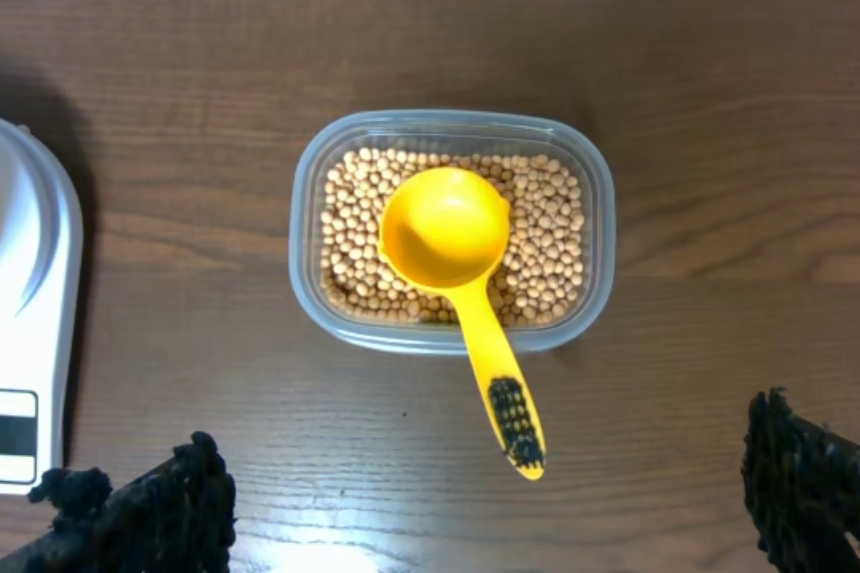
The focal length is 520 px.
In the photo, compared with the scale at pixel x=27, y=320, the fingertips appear lower.
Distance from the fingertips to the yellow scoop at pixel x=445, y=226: 18.6 cm.
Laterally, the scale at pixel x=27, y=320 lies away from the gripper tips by 25.6 cm left.
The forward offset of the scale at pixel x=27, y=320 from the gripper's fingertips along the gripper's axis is 18.7 cm.
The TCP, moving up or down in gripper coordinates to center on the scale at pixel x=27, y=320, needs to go 7.1 cm down.
